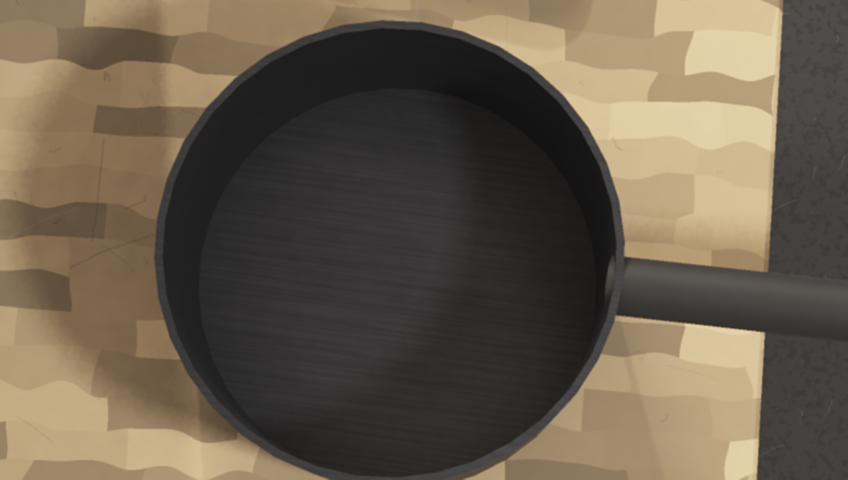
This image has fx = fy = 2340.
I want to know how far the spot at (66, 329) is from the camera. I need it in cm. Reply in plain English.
The spot at (66, 329) lies at roughly 93.7 cm from the camera.
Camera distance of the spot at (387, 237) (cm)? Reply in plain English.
The estimated depth of the spot at (387, 237) from the camera is 93.6 cm.
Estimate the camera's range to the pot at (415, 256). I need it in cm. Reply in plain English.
The scene depth at the pot at (415, 256) is 93.4 cm.
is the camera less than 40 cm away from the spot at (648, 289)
no
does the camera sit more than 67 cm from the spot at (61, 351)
yes
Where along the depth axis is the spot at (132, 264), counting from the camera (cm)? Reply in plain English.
The estimated depth of the spot at (132, 264) from the camera is 94.0 cm.
